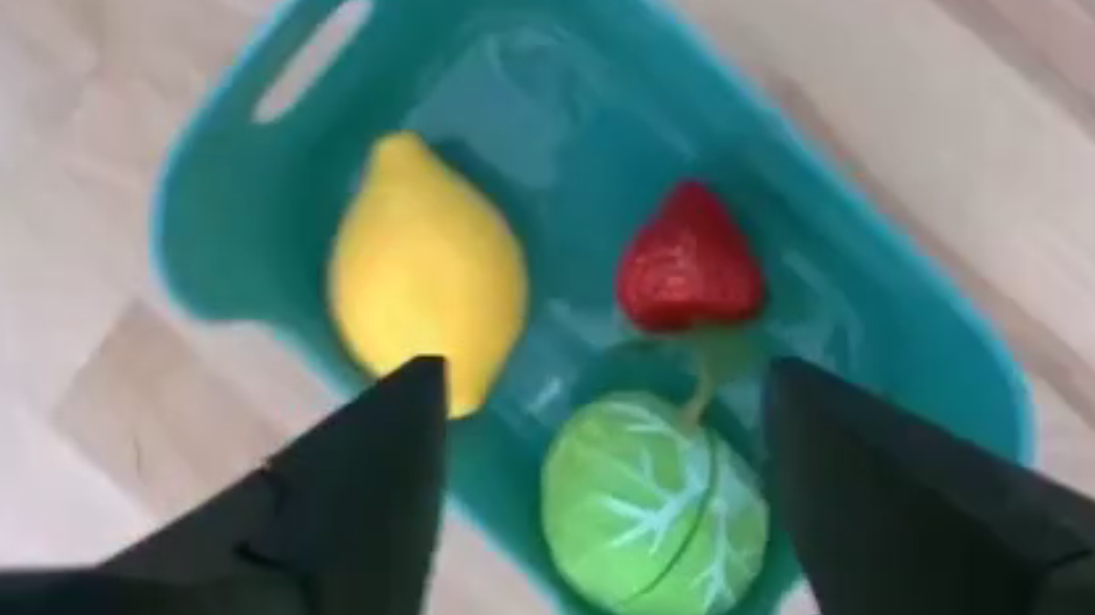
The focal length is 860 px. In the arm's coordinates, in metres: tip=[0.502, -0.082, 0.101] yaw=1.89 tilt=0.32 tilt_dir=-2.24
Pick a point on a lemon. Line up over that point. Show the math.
Lemon: at (428, 273)
Spot straight below the gripper: (645, 319)
Gap right in the image ≈ -0.041 m
Gap up in the image ≈ 0.010 m
Image right, in the arm's axes = (cos(yaw), sin(yaw)) = (cos(1.89), sin(1.89)) = (-0.314, 0.949)
Image up, in the arm's axes = (-sin(yaw), cos(yaw)) = (-0.949, -0.314)
Move = gap right × image right + gap up × image up = -0.041 × (-0.314, 0.949) + 0.010 × (-0.949, -0.314) = (0.003, -0.042) m
New position = tip + move = (0.502, -0.082) + (0.003, -0.042) = (0.505, -0.124) m
Length of the move = √(0.003² + (-0.042)²) = 0.042 m
Lined up before the move (within 0.02 m)? 0.042 ≥ 0.02, so no
